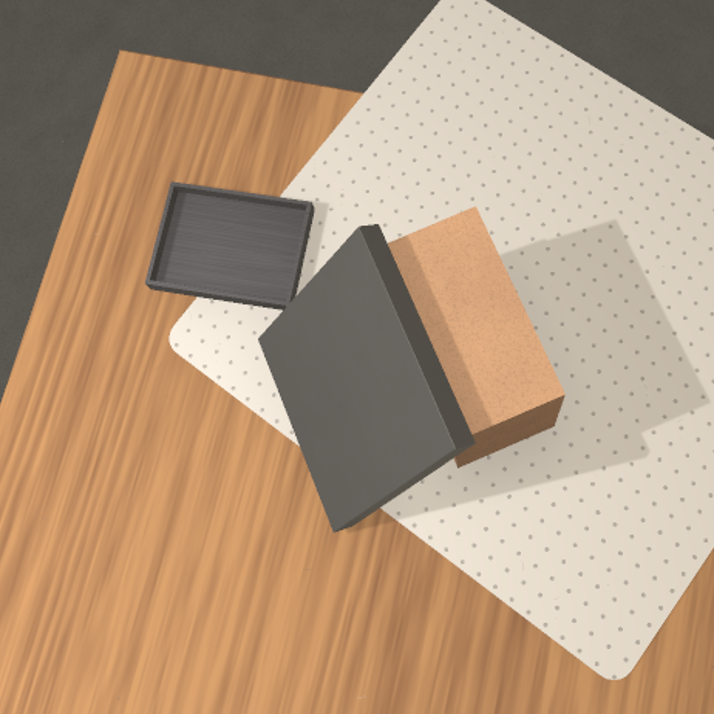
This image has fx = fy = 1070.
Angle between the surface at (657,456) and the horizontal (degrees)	0
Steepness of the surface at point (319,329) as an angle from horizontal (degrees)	53
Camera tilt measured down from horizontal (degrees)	75
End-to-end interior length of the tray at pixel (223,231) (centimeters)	10
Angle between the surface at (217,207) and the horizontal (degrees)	0
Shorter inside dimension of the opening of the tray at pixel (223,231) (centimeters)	8
